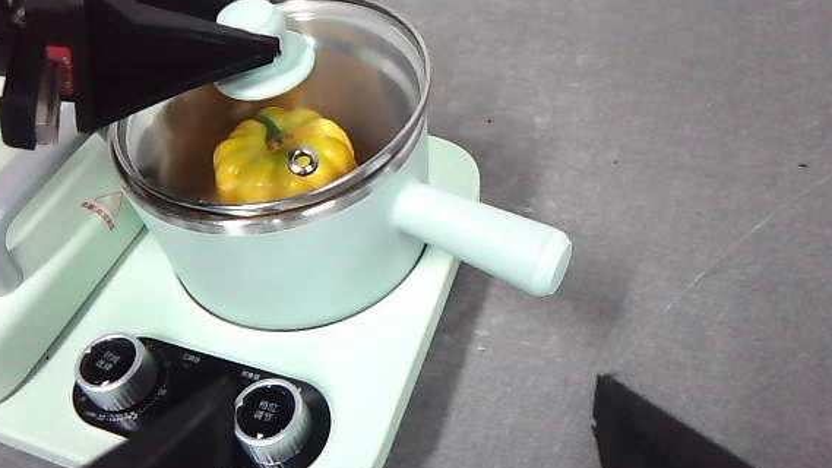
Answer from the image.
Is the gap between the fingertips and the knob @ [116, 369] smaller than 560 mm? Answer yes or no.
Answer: yes
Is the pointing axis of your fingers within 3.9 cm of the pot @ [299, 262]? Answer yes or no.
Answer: no
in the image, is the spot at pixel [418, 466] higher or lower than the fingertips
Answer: lower
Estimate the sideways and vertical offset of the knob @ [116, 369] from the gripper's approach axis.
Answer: left: 5.5 in, down: 3.8 in
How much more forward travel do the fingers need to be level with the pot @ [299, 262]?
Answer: 6.9 in
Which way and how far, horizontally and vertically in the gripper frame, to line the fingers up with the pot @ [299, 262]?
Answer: left: 2.1 in, down: 1.8 in
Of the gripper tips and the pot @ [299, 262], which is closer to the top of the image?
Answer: the pot @ [299, 262]
